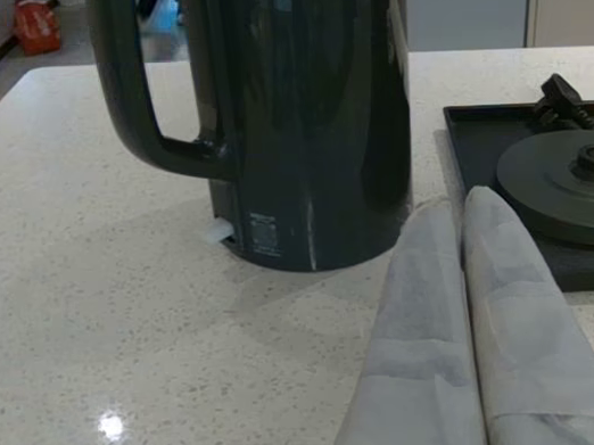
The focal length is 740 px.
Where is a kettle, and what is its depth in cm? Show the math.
Position in the image: (297, 59)
Opposite edges: (97, 68), (407, 60)
Size in the image = √((407 − 97)² + (68 − 60)²) = 310 px
Physical size ≈ 17.4 cm
Depth = focal length × physical size / size in the image = 740 × 17.4 / 310 = 41.5 cm
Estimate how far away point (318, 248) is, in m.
0.469
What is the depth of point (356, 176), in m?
0.453
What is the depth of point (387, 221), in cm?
48.6
